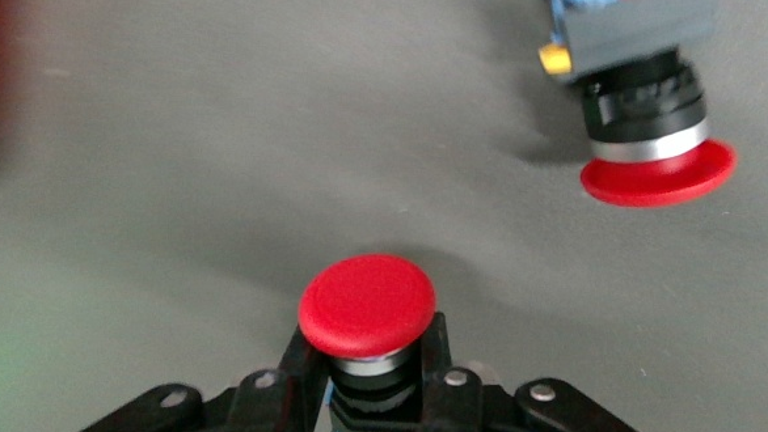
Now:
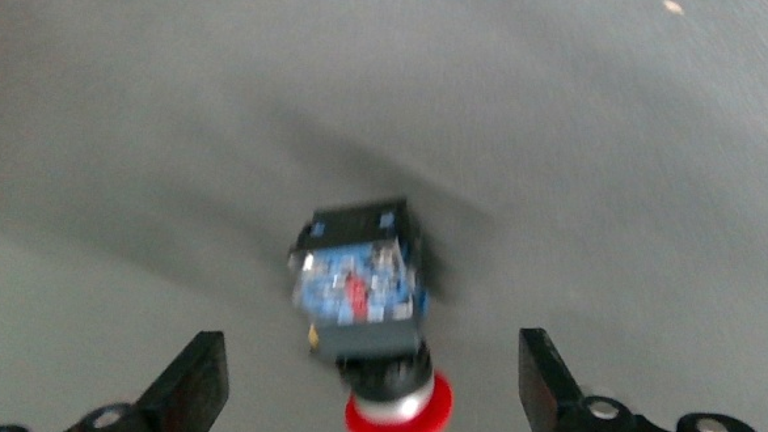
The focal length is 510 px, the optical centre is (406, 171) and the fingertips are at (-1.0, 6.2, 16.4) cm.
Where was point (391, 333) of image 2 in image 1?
[672, 13]
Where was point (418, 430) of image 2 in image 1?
[686, 179]
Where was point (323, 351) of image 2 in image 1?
[572, 71]
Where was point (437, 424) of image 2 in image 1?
[710, 176]
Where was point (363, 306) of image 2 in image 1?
out of view
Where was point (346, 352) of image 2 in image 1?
[605, 60]
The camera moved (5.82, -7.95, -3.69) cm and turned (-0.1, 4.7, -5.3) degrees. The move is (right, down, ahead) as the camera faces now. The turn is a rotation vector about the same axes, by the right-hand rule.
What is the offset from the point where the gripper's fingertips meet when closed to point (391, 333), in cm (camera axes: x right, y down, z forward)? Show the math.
Same point in image 1: (672, 13)
Lens distortion: small
Without the rotation = (672, 13) rotated by (0.1, -4.7, 5.3) degrees = (634, 41)
Parallax in y = 41 - 333 = -292 px
Pixels from centre = 41 - 171 = -130 px
Depth = (focal length · move down - pixels from centre · move ahead) / parallax = (510 · (-7.95) - (-130) · (-3.69)) / (-292) = (-4054.5 - 479.7) / (-292) = -4534.2 / (-292) = 15.5 cm
Right of the camera = (x - centre x) · depth / focal length = (391 - 406) · 15.5 / 510 = -0.5 cm
Down from the camera = (y - centre y) · depth / focal length = (333 - 171) · 15.5 / 510 = 4.9 cm
Offset = (right, down, depth) - fingertips = (-0.5, 4.9, 15.5) - (-1.0, 6.2, 16.4) = (0.5, -1.3, -0.9) cm
Between the fingers? maybe
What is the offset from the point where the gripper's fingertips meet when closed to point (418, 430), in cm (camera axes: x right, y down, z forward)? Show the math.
Same point in image 1: (686, 179)
Lens distortion: small
Without the rotation = (686, 179) rotated by (0.1, -4.7, 5.3) degrees = (632, 201)
Parallax in y = 201 - 430 = -229 px
Pixels from centre = 201 - 171 = 30 px
Depth = (focal length · move down - pixels from centre · move ahead) / parallax = (510 · (-7.95) - 30 · (-3.69)) / (-229) = (-4054.5 - (-110.7)) / (-229) = -3943.8 / (-229) = 17.2 cm
Right of the camera = (x - centre x) · depth / focal length = (418 - 406) · 17.2 / 510 = 0.4 cm
Down from the camera = (y - centre y) · depth / focal length = (430 - 171) · 17.2 / 510 = 8.7 cm
Offset = (right, down, depth) - fingertips = (0.4, 8.7, 17.2) - (-1.0, 6.2, 16.4) = (1.4, 2.5, 0.8) cm
Between the fingers? no
